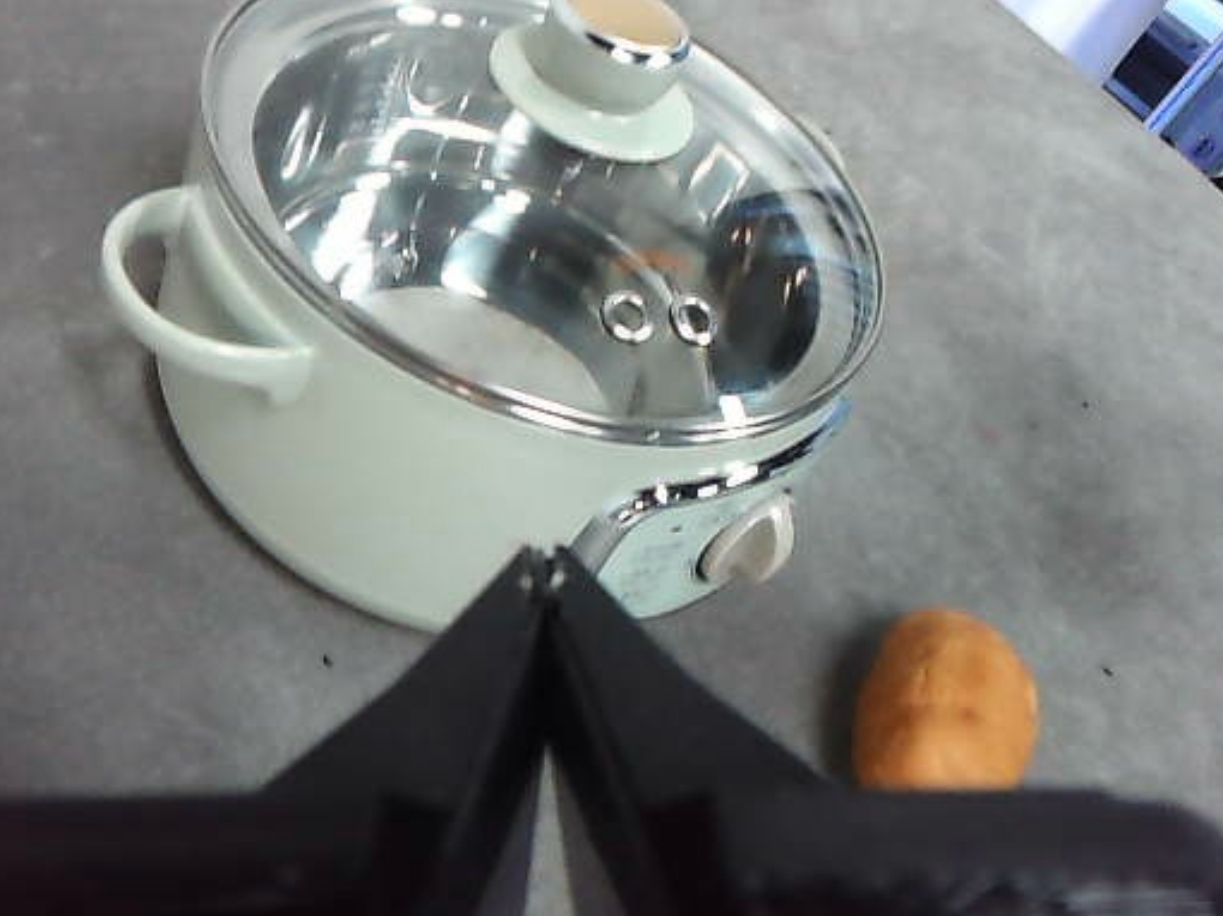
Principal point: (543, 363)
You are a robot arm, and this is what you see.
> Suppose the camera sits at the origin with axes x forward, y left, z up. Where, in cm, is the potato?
(38.7, -14.3, -11.8)
